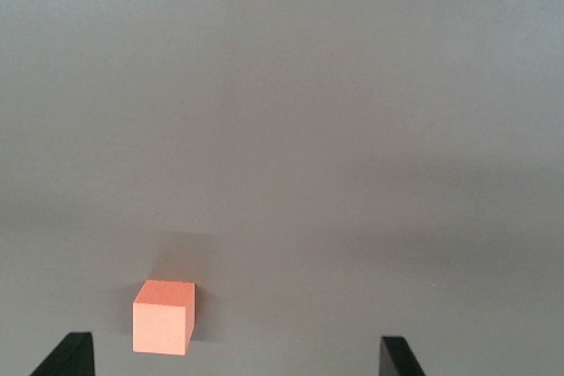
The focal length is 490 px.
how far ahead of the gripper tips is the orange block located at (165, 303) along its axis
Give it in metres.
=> It's 0.37 m.
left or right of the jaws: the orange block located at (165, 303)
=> I'm going with left.
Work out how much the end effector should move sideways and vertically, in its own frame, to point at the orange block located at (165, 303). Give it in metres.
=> You'd move 0.11 m left and 0.14 m down.
